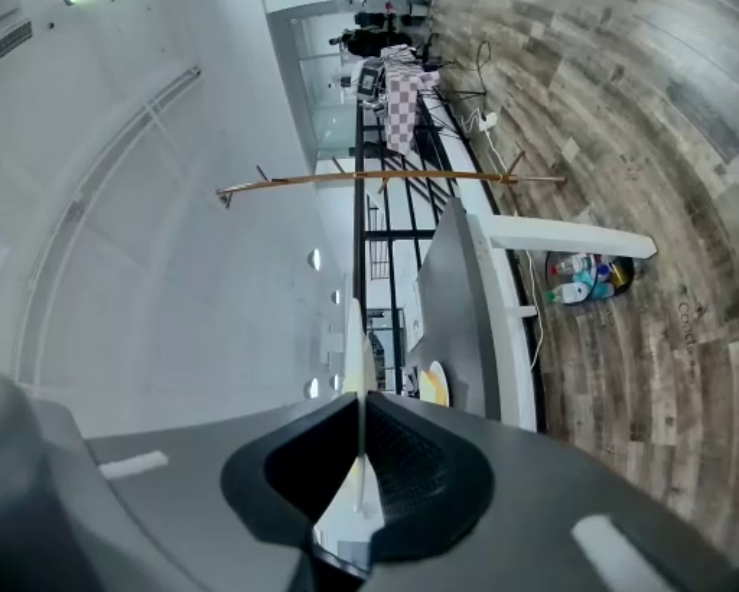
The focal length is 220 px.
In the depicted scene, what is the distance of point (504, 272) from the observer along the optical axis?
3.997 feet

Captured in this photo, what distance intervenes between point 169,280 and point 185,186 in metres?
1.401

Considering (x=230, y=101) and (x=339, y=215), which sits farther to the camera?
(x=339, y=215)

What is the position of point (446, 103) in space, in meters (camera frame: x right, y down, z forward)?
(0.872, -2.138, 1.868)

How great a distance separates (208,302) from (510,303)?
3956mm

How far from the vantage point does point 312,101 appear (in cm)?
372.2

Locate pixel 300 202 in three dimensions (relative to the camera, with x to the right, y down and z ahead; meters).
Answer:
(-1.546, -2.097, 4.560)

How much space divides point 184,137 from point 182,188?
31.05 inches

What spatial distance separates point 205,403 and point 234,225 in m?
3.210

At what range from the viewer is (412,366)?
84.8cm

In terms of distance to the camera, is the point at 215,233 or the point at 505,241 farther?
the point at 215,233

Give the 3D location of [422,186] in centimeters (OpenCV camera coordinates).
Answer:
(87.6, -179.7, 332.1)

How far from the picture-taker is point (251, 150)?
3.268 m

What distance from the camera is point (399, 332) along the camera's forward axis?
1.239 m

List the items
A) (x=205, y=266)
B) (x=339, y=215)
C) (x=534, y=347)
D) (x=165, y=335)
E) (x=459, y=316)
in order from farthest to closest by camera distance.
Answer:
(x=339, y=215) > (x=205, y=266) > (x=165, y=335) > (x=534, y=347) > (x=459, y=316)

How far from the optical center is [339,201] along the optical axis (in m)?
4.969

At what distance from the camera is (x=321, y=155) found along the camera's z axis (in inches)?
187.50

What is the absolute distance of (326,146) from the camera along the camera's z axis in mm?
4656

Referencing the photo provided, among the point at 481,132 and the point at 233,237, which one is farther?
the point at 233,237

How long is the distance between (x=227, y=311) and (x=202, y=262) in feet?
3.376

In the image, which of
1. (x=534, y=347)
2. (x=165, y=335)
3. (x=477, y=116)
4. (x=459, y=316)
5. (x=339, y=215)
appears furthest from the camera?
(x=339, y=215)

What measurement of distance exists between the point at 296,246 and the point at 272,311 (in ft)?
5.833

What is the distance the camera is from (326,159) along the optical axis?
15.605 ft
